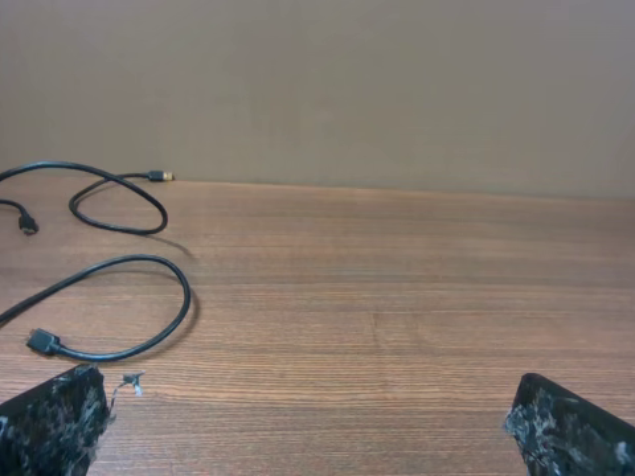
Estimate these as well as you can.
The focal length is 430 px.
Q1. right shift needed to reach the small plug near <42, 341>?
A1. no

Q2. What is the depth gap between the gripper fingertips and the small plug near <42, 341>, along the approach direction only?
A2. 184 mm

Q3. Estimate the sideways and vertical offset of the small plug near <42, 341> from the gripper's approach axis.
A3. 207 mm left, 140 mm down

